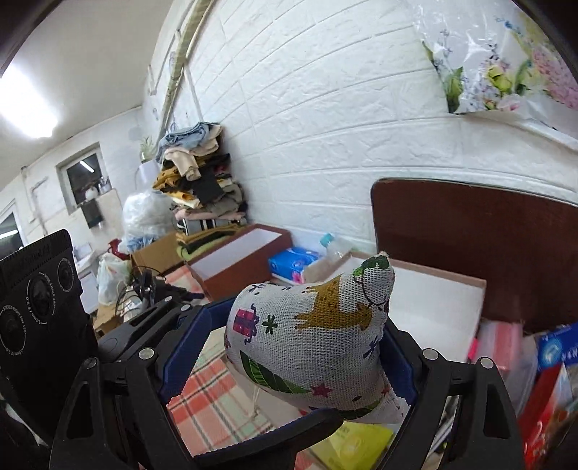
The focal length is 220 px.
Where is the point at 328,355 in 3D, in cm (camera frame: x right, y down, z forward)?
(1.6, 4.2, 7.7)

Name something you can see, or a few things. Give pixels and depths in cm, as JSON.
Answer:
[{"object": "printed pouch", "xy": [311, 333], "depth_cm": 8.2}]

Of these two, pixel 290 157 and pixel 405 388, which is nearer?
pixel 405 388

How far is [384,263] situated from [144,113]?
235.0 centimetres

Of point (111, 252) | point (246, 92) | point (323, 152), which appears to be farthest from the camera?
point (111, 252)

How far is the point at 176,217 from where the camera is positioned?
0.800 meters

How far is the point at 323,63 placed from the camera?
0.976 ft

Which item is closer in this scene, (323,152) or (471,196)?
(471,196)

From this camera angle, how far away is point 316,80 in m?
0.332

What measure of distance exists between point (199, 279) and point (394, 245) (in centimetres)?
46.6

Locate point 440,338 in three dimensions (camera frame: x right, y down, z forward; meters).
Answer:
(0.257, 0.154, 0.287)

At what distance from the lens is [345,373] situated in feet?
0.249

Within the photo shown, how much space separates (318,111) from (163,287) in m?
0.537

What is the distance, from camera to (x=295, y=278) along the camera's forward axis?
54.8 cm

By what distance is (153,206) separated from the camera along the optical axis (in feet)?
3.252

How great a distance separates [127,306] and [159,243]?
1.241 ft

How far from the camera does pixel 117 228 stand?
1.633 metres

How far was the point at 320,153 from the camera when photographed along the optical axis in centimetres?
42.5
